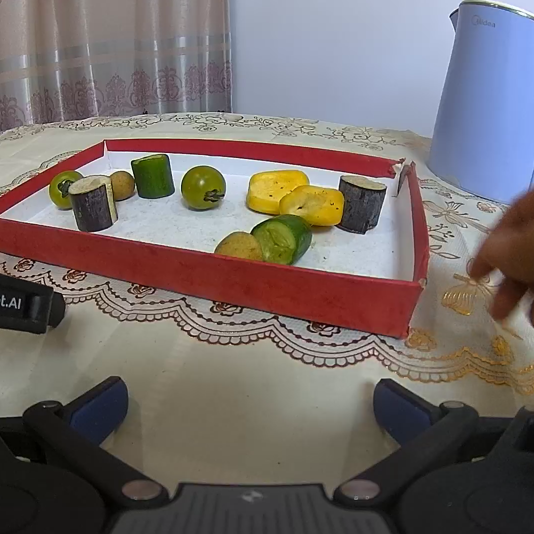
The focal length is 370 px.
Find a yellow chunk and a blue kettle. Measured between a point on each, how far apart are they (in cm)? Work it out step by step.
Yellow chunk: at (321, 206), depth ~ 23.5 cm
Blue kettle: at (493, 127), depth ~ 30.7 cm
Offset across the image ~ 24.5 cm
Depth offset = 30.7 - 23.5 = 7.2 cm
Distance = sqrt(offset across the image**2 + depth offset**2) = sqrt(24.5**2 + 7.2**2) = 25.5 cm
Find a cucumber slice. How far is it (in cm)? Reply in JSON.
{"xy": [285, 237], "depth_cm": 20.5}
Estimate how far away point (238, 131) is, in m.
0.481
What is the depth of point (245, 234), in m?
0.203
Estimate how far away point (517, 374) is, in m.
0.157
